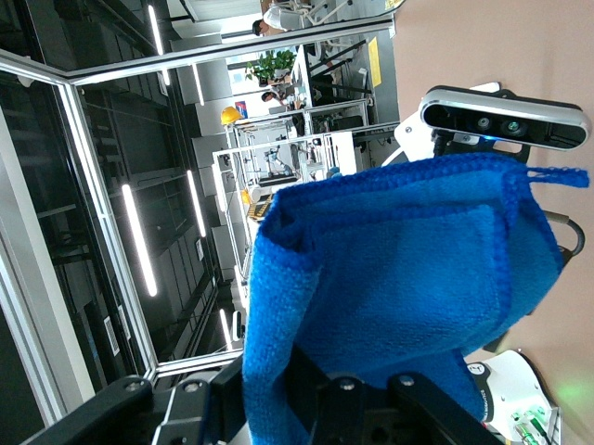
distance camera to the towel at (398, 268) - 0.136 metres
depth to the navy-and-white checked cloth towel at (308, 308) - Not in frame
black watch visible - No
